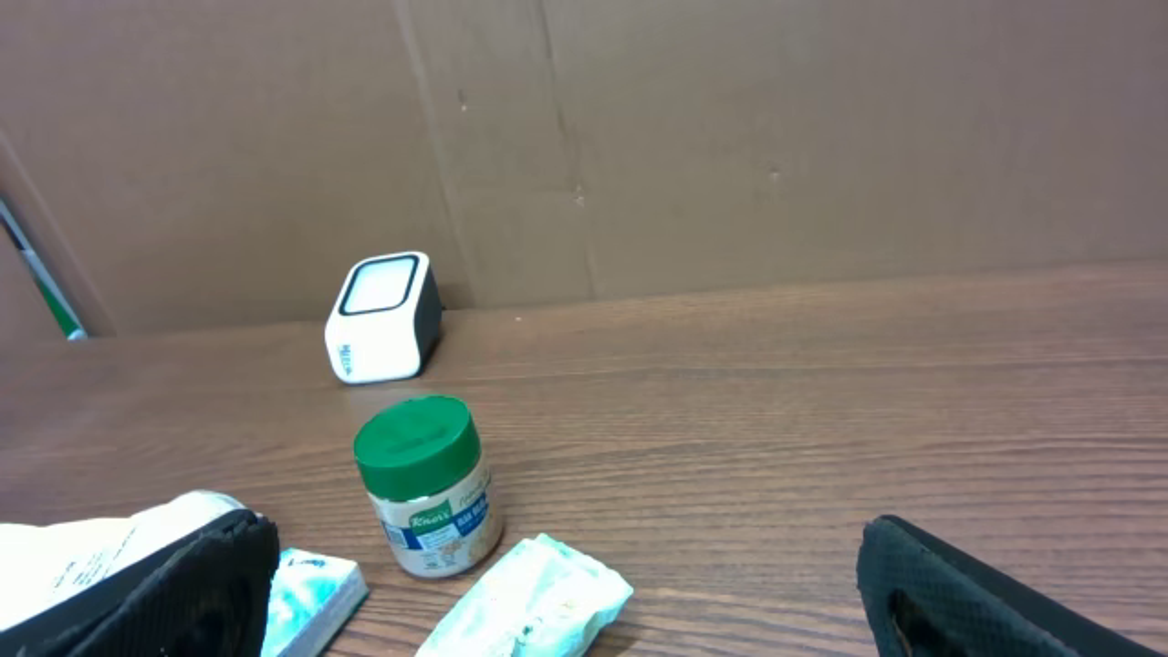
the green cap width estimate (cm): 6.1
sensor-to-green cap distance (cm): 31.1
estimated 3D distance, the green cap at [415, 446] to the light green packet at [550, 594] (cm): 10.2
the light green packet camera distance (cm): 27.0
